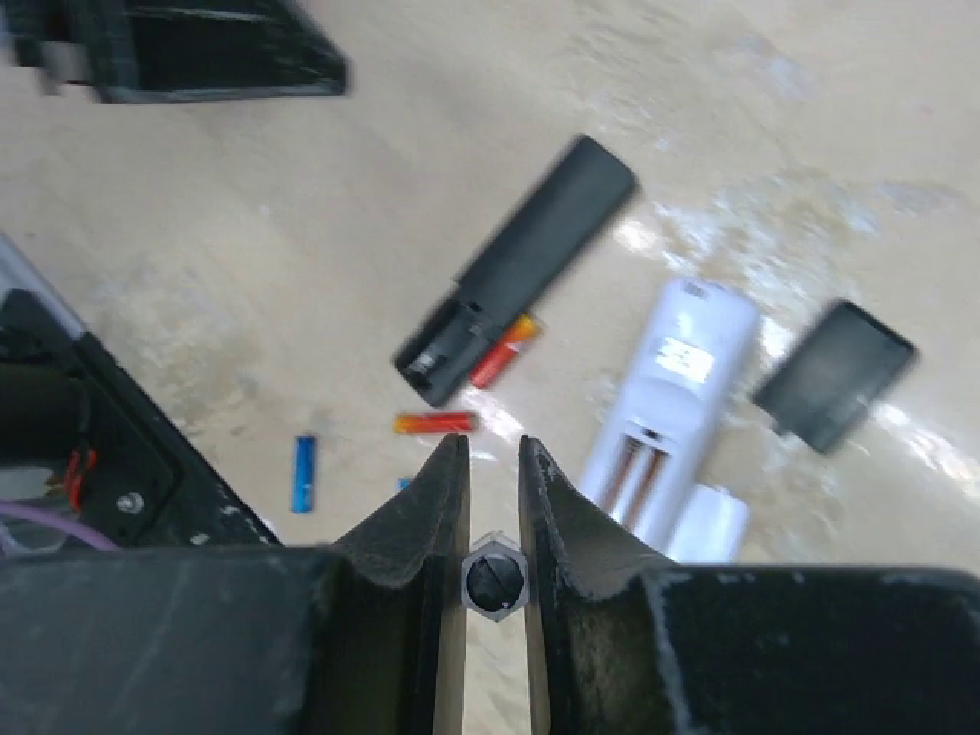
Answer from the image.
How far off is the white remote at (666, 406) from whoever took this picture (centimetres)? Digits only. 25.6
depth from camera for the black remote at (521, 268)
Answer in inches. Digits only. 11.4
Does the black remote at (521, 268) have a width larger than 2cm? Yes.
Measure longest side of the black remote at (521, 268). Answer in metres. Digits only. 0.148
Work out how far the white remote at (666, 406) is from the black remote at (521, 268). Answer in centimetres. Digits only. 9.5
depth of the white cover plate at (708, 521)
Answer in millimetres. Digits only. 266
